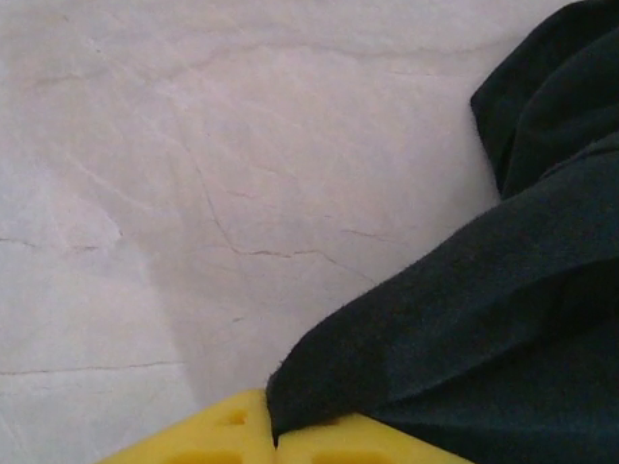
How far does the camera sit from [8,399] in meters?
0.178

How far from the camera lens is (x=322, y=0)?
0.961ft

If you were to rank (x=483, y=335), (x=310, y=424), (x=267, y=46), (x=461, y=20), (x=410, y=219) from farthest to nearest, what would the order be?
(x=461, y=20)
(x=267, y=46)
(x=410, y=219)
(x=483, y=335)
(x=310, y=424)

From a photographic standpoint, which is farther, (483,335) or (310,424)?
(483,335)

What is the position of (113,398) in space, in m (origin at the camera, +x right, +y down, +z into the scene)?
(-0.070, 0.059, 0.185)

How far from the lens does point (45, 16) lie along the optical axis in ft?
0.836

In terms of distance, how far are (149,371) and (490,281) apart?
14.1 centimetres

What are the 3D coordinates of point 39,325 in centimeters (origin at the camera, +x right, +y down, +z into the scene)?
(-10.1, 3.5, 19.1)

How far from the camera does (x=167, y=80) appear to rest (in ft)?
0.823

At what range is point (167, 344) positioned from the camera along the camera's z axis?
197 millimetres

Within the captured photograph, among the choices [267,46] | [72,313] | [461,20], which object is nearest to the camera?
[72,313]

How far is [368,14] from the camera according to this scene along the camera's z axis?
0.967ft

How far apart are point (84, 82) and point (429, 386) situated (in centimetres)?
21.6

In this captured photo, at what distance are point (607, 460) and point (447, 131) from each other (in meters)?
0.177

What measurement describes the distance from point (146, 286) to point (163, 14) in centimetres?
15.0

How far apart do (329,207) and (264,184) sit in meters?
0.030

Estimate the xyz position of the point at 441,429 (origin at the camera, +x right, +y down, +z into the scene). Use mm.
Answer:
(24, 37, 100)

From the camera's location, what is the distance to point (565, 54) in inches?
11.00

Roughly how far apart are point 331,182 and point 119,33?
5.20 inches

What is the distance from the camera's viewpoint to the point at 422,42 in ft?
0.959

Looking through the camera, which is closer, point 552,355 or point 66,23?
point 552,355

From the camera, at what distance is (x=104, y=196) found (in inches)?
8.60

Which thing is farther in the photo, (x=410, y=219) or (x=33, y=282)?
(x=410, y=219)
